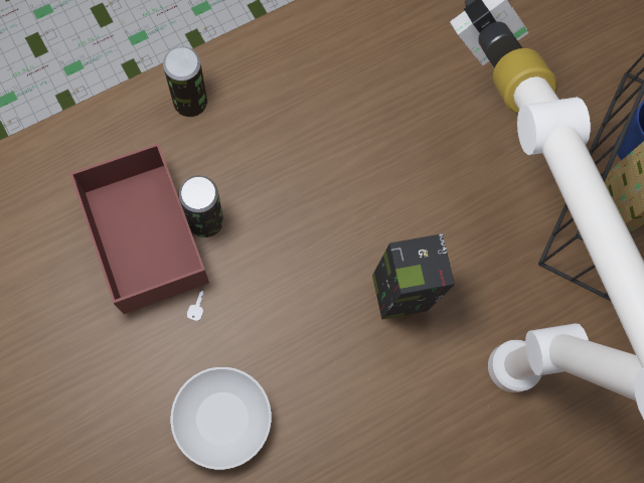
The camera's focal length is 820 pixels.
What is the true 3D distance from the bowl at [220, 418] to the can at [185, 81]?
48 cm

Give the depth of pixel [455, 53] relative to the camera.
133 cm

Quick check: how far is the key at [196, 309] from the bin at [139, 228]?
15 cm

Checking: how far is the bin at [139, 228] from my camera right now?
122 cm

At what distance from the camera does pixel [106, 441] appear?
114 cm

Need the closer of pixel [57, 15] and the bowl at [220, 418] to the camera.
the bowl at [220, 418]

